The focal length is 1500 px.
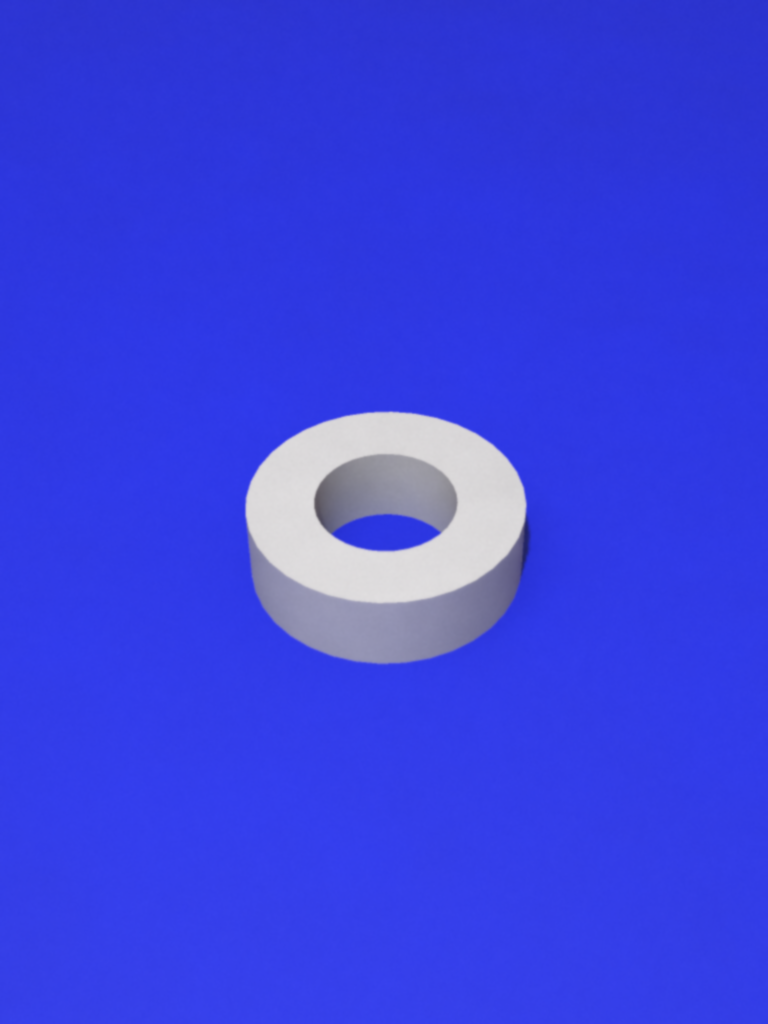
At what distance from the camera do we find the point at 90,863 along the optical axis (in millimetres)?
287

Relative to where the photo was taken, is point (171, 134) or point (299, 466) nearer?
point (299, 466)

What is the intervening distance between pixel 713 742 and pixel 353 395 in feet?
0.449

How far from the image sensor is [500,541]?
1.059 feet

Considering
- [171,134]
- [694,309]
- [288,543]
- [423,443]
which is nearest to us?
[288,543]

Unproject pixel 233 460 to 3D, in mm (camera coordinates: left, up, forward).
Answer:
(37, 13, 372)

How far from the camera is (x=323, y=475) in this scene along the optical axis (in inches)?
13.35

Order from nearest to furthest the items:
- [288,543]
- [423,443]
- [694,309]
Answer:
[288,543] → [423,443] → [694,309]

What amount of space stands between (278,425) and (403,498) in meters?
0.047

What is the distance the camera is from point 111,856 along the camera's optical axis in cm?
28.8

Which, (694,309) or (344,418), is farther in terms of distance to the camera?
(694,309)

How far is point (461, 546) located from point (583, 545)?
40 millimetres

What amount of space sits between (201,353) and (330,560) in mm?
107

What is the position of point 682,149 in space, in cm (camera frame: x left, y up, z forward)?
(-9.6, 11.6, 48.0)

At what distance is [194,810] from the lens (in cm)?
29.6

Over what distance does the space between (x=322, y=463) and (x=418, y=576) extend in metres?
0.042

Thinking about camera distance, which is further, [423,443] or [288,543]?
[423,443]

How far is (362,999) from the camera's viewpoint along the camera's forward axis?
266 millimetres

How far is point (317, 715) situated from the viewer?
31.3 centimetres

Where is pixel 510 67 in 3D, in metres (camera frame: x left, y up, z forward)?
(-0.044, 0.155, 0.522)

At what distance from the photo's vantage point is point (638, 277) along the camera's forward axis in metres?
0.428

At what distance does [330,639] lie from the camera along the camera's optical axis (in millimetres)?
321

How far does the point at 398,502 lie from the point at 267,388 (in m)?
0.060
